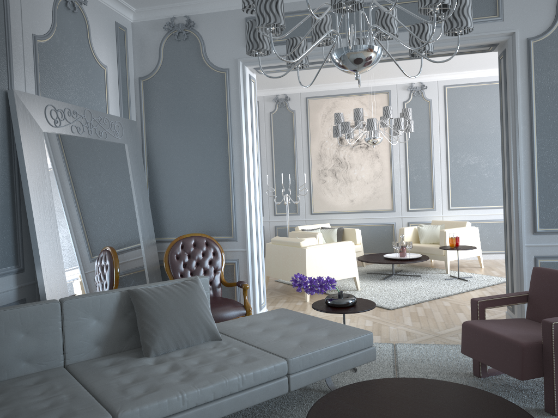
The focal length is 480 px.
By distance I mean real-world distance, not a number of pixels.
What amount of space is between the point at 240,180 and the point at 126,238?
1017 mm

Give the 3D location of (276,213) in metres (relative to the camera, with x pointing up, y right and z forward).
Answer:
(-0.20, -0.05, 7.70)

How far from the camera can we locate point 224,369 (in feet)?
7.01

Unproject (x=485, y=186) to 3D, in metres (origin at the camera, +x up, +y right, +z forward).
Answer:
(0.20, 3.01, 7.04)

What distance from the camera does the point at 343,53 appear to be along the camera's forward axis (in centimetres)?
206

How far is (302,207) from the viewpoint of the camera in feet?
25.0

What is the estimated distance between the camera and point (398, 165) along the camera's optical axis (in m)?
7.29

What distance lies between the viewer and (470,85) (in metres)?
7.03

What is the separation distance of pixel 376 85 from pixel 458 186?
1947mm

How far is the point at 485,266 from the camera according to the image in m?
6.51

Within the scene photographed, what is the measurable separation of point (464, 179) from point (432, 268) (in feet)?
4.99

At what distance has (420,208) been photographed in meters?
7.24

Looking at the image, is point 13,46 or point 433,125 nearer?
point 13,46

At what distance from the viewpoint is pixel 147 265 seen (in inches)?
154

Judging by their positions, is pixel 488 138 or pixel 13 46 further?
pixel 488 138

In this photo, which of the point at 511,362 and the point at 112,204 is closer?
the point at 511,362

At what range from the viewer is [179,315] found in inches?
96.5

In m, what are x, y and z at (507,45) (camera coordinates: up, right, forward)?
(1.16, 1.70, 3.60)

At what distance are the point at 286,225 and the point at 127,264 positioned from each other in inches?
167

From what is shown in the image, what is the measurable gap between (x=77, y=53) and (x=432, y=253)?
4731mm

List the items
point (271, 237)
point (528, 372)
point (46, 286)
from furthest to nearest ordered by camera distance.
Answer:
1. point (271, 237)
2. point (46, 286)
3. point (528, 372)

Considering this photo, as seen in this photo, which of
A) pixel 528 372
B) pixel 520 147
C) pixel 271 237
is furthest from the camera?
pixel 271 237

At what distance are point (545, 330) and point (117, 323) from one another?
2.11 m
